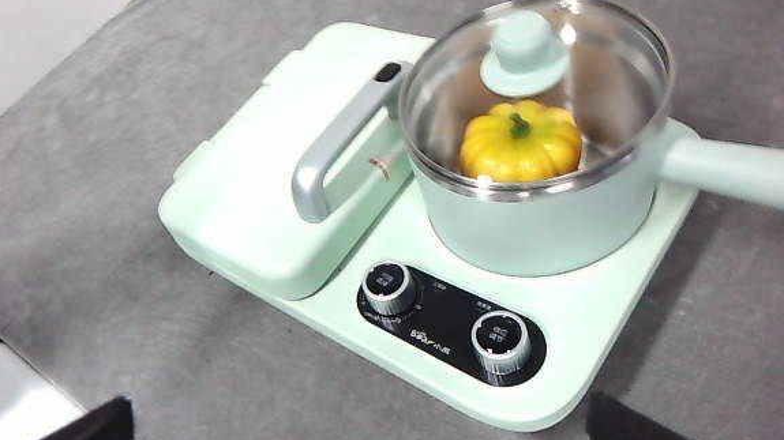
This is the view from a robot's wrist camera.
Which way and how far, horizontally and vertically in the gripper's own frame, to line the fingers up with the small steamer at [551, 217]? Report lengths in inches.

right: 4.3, then down: 1.1

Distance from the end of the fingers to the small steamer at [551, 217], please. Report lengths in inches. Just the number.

10.1

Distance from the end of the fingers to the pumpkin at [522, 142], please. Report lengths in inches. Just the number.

12.5

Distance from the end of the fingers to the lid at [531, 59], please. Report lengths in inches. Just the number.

10.9

